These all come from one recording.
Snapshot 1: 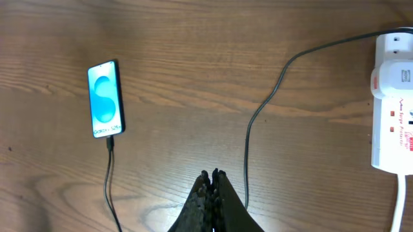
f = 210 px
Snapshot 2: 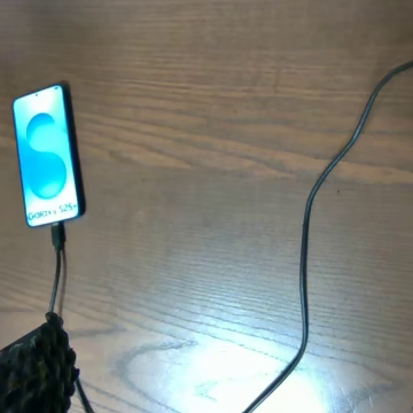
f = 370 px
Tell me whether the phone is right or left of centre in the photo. Left.
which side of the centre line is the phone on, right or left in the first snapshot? Left.
